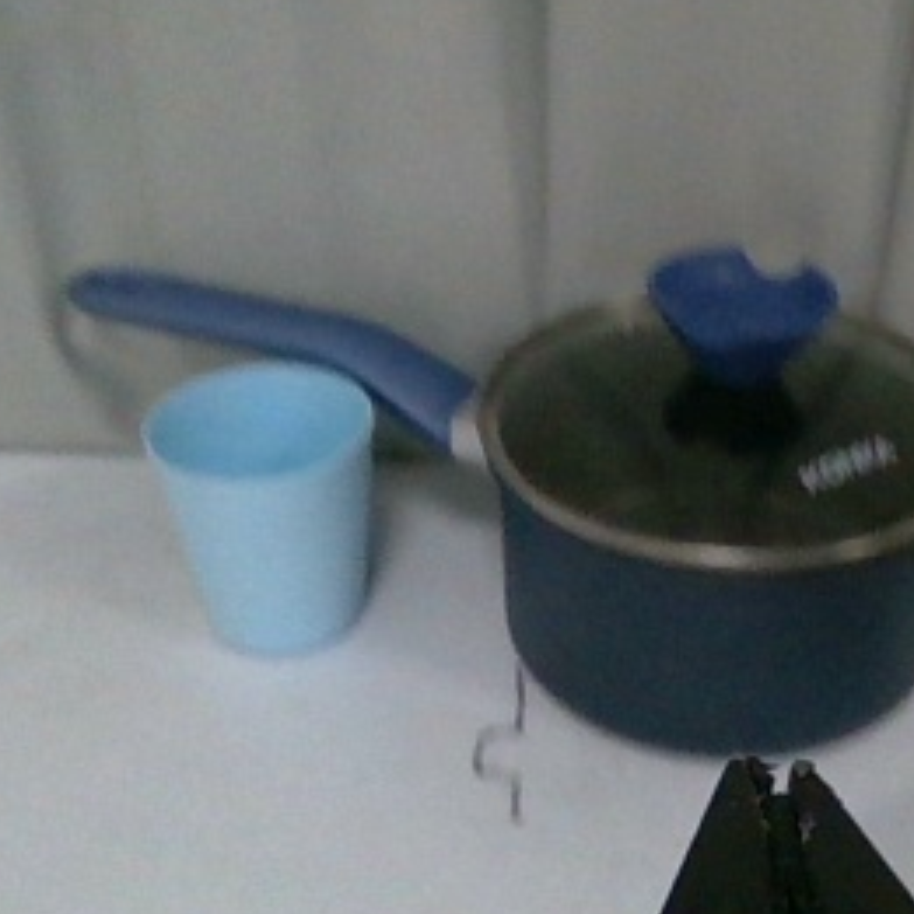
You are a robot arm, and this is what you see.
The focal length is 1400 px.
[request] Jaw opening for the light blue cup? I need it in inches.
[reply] Around 2.6 inches, I'd say.
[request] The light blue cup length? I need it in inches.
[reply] It comes to about 4.1 inches.
